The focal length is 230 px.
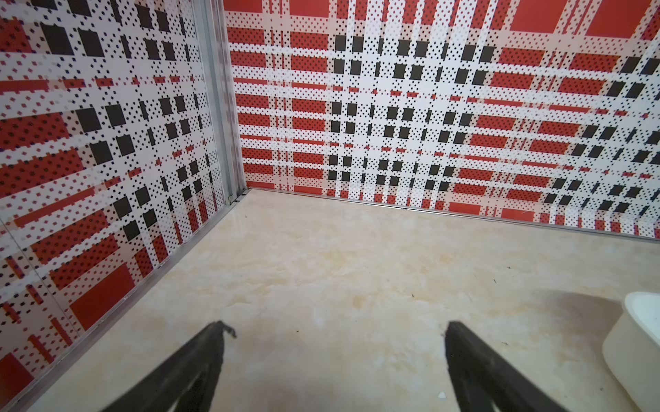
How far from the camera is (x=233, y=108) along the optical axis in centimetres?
46.6

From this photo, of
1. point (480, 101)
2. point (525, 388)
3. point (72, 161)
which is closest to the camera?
point (525, 388)

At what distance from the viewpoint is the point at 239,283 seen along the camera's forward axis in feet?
0.937

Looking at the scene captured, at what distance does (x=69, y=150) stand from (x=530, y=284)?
0.569m

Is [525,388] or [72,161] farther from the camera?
[72,161]

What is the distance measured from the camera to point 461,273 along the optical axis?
1.085 ft

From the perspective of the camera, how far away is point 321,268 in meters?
0.318

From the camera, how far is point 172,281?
281 millimetres

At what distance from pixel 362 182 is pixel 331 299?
0.295 m

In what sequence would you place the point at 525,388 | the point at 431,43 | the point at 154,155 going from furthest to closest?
the point at 431,43, the point at 154,155, the point at 525,388

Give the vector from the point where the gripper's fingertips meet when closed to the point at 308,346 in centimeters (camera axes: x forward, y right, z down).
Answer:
(13.1, -2.3, 8.0)

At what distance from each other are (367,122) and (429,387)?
1.300 feet

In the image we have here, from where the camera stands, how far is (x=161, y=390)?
0.206 feet

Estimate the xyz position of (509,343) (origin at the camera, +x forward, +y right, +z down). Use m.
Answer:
(0.246, 0.189, 0.139)

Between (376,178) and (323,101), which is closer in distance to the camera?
(323,101)

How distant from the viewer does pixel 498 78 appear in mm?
402

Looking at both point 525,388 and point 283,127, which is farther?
point 283,127

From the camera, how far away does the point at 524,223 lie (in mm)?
461

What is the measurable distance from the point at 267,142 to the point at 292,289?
12.62 inches

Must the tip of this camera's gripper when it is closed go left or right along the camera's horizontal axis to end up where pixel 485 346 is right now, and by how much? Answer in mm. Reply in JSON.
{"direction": "right", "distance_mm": 51}

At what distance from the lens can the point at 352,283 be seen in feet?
0.983

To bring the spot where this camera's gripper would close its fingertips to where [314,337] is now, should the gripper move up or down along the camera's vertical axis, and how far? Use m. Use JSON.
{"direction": "down", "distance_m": 0.076}

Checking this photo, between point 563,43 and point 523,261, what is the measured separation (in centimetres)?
33.4

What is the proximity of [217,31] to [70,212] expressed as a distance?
0.332 m

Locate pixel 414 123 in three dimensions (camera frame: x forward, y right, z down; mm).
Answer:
(450, 158, -146)

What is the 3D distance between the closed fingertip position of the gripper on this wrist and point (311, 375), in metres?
0.145

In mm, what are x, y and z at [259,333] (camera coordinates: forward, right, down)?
(233, -74, 122)
